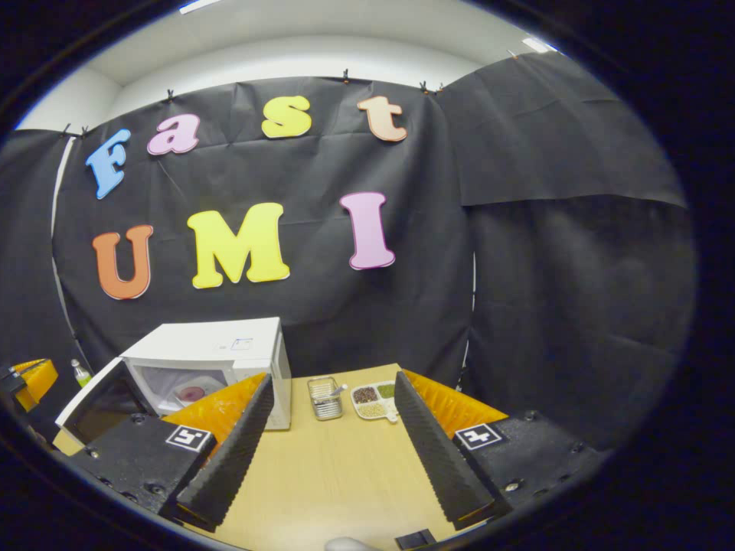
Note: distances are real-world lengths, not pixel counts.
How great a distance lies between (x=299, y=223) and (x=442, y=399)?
79.1cm

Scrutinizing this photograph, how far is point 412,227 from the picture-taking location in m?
0.902

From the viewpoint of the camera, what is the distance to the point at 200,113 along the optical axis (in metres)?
0.597

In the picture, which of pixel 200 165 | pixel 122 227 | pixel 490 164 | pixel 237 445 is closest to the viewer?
pixel 237 445

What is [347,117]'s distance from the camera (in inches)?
31.10

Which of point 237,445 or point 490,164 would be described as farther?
point 490,164

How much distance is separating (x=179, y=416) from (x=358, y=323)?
32.72 inches

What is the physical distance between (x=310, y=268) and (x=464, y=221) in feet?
2.166

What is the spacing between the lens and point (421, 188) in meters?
0.896

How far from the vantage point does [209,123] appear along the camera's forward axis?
2.042ft

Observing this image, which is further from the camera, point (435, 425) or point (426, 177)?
point (426, 177)

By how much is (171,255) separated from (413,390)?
0.885 meters

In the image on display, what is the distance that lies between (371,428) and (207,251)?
80.5 cm

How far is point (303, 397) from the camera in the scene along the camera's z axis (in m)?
0.617

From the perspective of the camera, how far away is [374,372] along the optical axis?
2.515ft

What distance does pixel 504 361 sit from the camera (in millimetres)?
819

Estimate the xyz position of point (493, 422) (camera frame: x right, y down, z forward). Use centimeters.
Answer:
(5.5, 6.6, 7.2)

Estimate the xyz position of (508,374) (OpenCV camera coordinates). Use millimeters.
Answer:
(593, 436, 790)

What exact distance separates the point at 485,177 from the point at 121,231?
135.6cm

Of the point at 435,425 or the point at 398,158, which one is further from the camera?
the point at 398,158

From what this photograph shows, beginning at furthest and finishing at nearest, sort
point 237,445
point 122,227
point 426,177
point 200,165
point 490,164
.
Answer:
point 426,177 > point 490,164 > point 200,165 > point 122,227 > point 237,445

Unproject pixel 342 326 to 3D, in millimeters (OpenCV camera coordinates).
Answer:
(-88, 211, 869)

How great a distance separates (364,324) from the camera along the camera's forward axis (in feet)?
2.919
